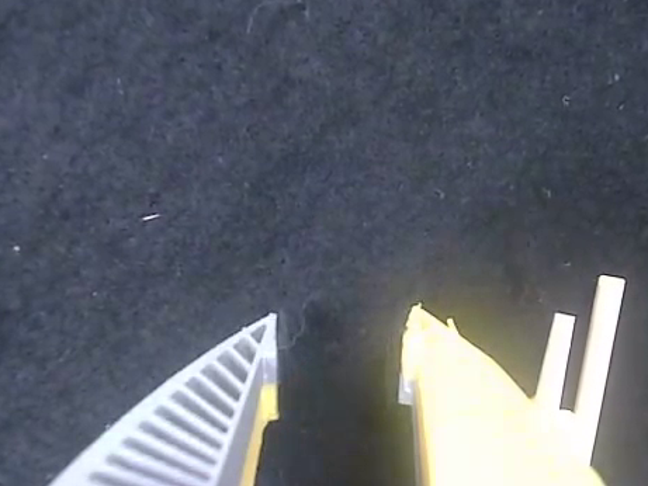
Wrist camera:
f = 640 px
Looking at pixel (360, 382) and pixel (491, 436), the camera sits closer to pixel (491, 436).
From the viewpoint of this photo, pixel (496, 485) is 8.4cm away.
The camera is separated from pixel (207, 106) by 13.3cm.
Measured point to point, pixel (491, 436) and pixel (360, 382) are 4.8cm apart.
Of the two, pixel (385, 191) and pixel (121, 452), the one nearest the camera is pixel (121, 452).
